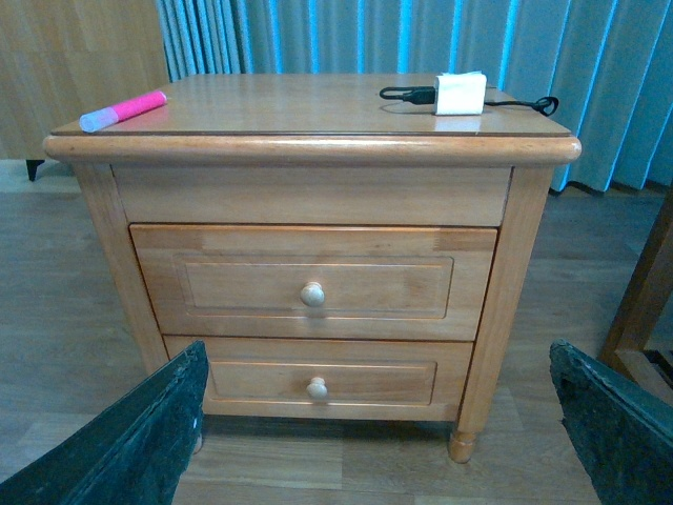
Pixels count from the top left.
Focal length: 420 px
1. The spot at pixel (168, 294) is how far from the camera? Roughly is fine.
Roughly 47 cm from the viewpoint.
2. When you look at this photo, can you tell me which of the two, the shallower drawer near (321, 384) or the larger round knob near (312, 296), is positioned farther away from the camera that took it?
The shallower drawer is the farther one.
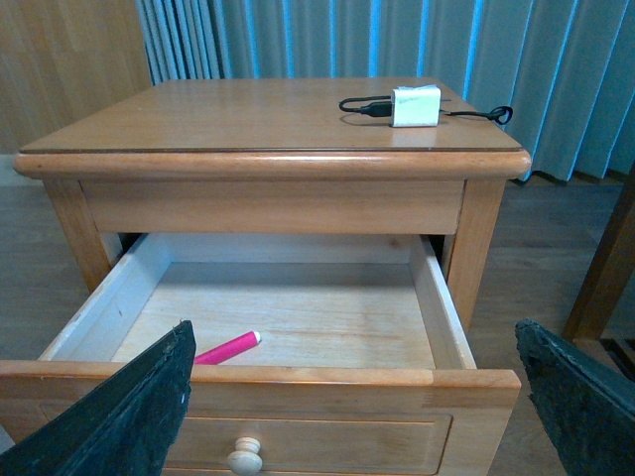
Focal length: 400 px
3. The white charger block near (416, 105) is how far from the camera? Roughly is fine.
Roughly 41 cm from the viewpoint.
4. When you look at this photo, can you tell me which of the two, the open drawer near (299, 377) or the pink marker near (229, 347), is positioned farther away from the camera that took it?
The pink marker is the farther one.
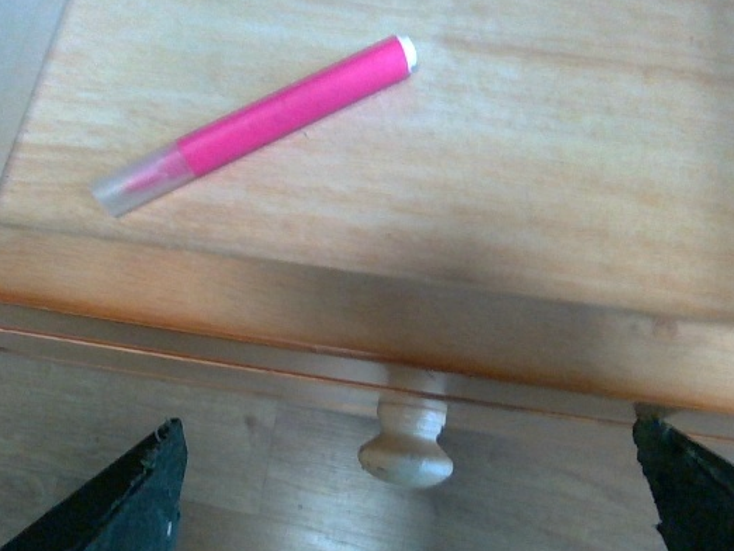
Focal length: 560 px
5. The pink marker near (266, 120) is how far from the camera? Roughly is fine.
Roughly 21 cm from the viewpoint.
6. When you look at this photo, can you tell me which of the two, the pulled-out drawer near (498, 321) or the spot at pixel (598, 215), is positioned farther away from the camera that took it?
The spot at pixel (598, 215) is the farther one.
